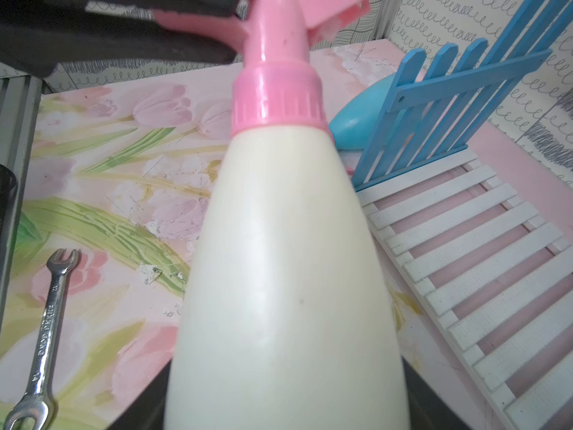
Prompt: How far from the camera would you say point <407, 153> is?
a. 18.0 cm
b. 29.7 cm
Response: b

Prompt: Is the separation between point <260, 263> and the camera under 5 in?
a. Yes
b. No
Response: a

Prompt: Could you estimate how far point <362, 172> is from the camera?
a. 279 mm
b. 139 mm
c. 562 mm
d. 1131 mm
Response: a

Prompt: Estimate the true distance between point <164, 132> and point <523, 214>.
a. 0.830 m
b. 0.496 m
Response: b

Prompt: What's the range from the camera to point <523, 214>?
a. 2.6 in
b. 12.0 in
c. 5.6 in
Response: b

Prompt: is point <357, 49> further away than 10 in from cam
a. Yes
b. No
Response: a

